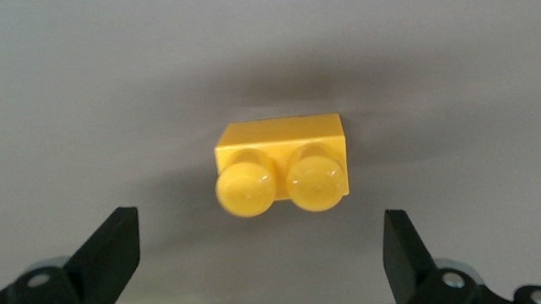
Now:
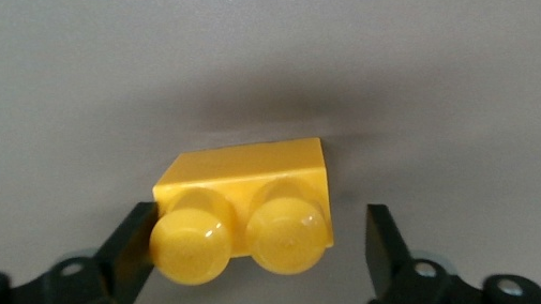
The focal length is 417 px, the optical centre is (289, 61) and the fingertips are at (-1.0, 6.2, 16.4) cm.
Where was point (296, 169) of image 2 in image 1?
[321, 136]
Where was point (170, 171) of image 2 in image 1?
[225, 136]
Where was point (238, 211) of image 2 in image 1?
[279, 165]
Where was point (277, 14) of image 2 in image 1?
[308, 15]
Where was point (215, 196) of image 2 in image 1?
[262, 154]
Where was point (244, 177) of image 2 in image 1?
[283, 141]
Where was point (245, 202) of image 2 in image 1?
[285, 159]
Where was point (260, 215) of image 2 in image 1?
[296, 168]
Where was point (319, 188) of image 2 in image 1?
[340, 151]
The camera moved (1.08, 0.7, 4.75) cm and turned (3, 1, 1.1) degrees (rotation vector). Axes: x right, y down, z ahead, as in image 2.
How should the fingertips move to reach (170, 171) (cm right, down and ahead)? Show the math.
Match in image 1: (225, 136)
Lens distortion: small
With the camera's turn undone = (225, 136) rotated by (-3, -1, -1.1) degrees = (218, 160)
Disparity in x = 218 − 170 = 48 px
Pixels from centre = 218 − 289 = -71 px
Depth = (focal length × move right − pixels from centre × move ahead) / disparity = (417 × 1.08 − (-71) × 4.75) / 48 = (450.36 − (-337.25)) / 48 = 787.61 / 48 = 16.4 cm
Right of the camera = (x − centre x) × depth / focal length = (170 − 289) × 16.4 / 417 = -4.7 cm
Down from the camera = (y − centre y) × depth / focal length = (171 − 61) × 16.4 / 417 = 4.3 cm
From the fingertips = (right, down, depth) − fingertips = (-4.7, 4.3, 16.4) − (-1.0, 6.2, 16.4) = (-3.7, -1.9, 0.0) cm
If I closed now, would that point be between the fingertips? no
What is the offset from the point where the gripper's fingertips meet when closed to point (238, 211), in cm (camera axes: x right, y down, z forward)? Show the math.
Match in image 1: (279, 165)
Lens distortion: small
With the camera's turn undone = (279, 165) rotated by (-3, -1, -1.1) degrees = (274, 189)
Disparity in x = 274 − 238 = 36 px
Pixels from centre = 274 − 289 = -15 px
Depth = (focal length × move right − pixels from centre × move ahead) / disparity = (417 × 1.08 − (-15) × 4.75) / 36 = (450.36 − (-71.25)) / 36 = 521.61 / 36 = 14.5 cm
Right of the camera = (x − centre x) × depth / focal length = (238 − 289) × 14.5 / 417 = -1.8 cm
Down from the camera = (y − centre y) × depth / focal length = (211 − 61) × 14.5 / 417 = 5.2 cm
From the fingertips = (right, down, depth) − fingertips = (-1.8, 5.2, 14.5) − (-1.0, 6.2, 16.4) = (-0.8, -1.0, -1.9) cm
If I closed now, would that point be between the fingertips? maybe
